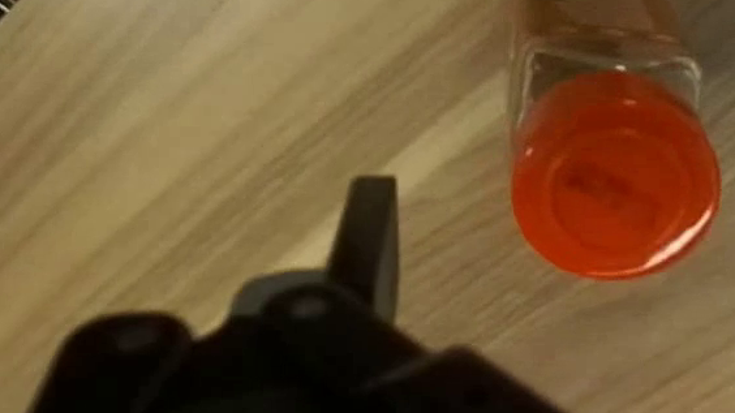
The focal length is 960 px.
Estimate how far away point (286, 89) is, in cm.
30.9
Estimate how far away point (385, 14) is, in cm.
29.8
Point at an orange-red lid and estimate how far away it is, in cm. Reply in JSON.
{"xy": [613, 170], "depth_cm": 19.7}
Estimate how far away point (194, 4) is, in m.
0.299
